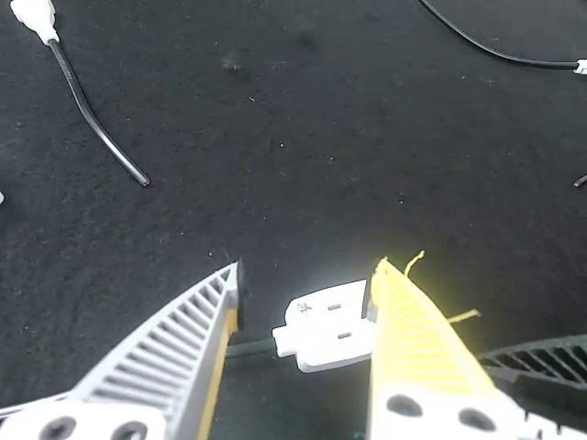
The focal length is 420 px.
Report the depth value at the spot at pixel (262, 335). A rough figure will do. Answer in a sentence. It's about 182mm away.
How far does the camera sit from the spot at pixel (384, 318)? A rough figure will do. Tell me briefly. Around 108mm.
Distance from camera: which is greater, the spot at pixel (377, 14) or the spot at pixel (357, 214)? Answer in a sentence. The spot at pixel (377, 14) is further.
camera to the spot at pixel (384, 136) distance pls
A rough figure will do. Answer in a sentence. The spot at pixel (384, 136) sits about 254mm away.
